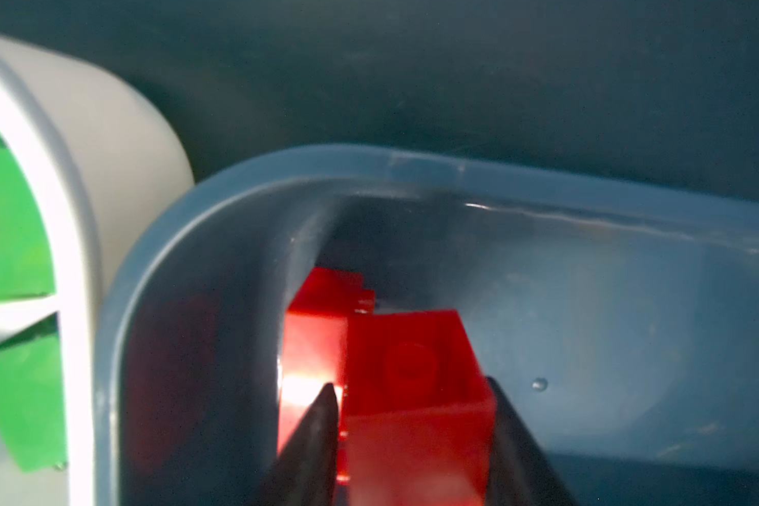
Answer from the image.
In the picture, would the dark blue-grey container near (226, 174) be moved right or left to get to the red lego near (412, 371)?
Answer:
Right.
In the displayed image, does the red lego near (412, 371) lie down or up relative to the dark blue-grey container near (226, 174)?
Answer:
Down.
